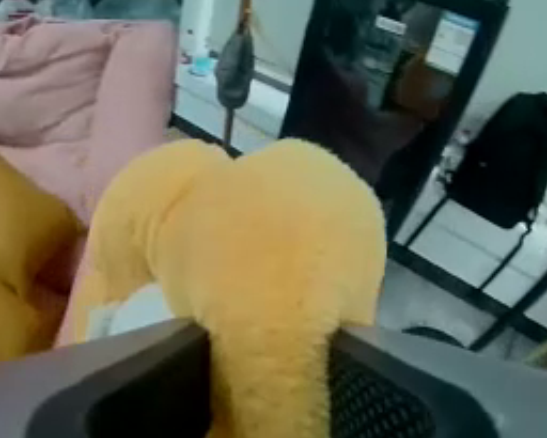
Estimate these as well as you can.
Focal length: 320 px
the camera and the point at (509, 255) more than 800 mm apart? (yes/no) yes
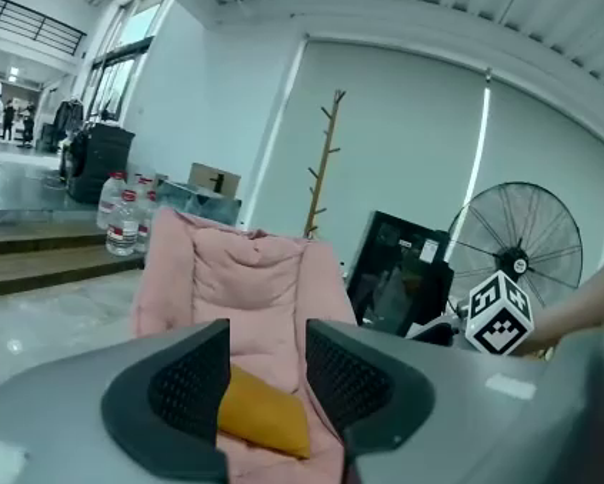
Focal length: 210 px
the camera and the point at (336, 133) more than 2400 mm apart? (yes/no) no
